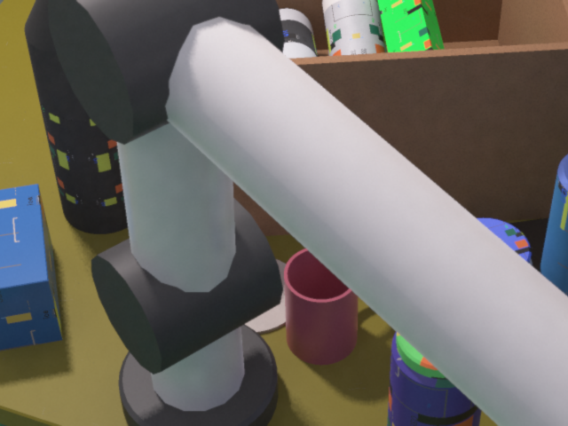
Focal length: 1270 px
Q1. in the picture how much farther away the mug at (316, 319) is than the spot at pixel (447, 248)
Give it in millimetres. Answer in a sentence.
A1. It's 405 mm farther away.

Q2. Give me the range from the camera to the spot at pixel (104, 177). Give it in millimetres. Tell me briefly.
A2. Close to 1237 mm.

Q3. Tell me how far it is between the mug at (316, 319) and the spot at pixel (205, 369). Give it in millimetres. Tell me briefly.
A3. About 121 mm, straight-line.

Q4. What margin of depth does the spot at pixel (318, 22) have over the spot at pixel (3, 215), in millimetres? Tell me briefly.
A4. Estimated 265 mm.

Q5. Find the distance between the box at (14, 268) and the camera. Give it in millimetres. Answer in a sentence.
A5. That's 1147 mm.

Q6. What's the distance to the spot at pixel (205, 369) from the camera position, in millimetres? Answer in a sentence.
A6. It's 1057 mm away.

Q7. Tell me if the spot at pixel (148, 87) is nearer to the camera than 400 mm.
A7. no

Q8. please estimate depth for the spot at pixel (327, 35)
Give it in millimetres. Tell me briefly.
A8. 1351 mm, roughly.

